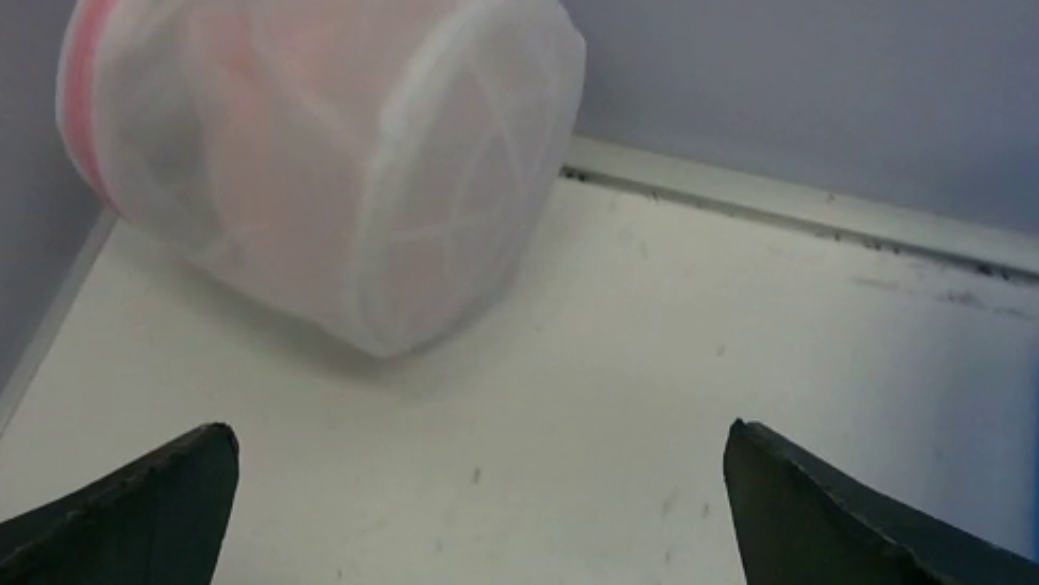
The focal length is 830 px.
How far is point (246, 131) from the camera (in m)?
0.297
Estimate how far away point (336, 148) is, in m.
0.278
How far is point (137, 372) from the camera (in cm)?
39.2
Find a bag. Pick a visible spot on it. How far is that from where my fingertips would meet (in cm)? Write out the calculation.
Where the fingertips would meet: at (492, 441), depth ≈ 14.8 cm
Bag: at (327, 105), depth ≈ 27.8 cm
Ahead = object depth − fingertip depth = 27.8 − 14.8 = 13.0 cm
Right of the fingertips ≈ -6.3 cm
Down from the fingertips ≈ -9.1 cm
Straight-line distance = √(ahead² + right² + down²) = √(13.0² + (-6.3)² + (-9.1)²) = 17.1 cm
